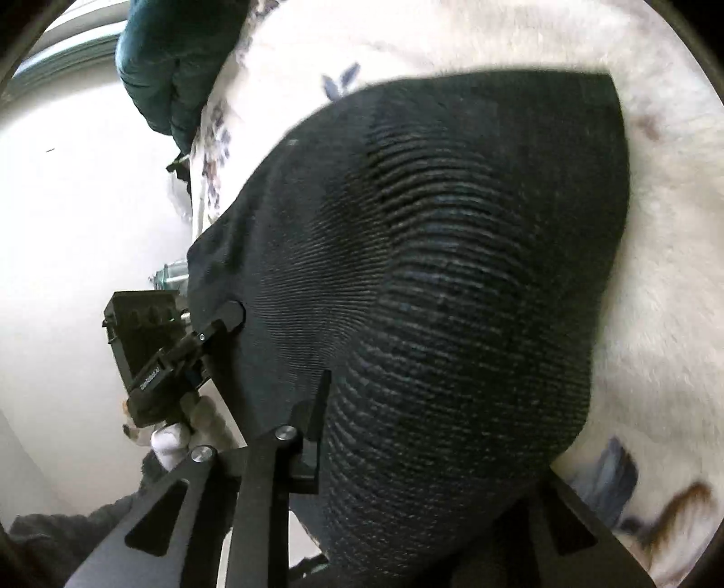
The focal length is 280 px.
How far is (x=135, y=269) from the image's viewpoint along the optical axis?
4.561ft

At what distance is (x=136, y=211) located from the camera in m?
1.336
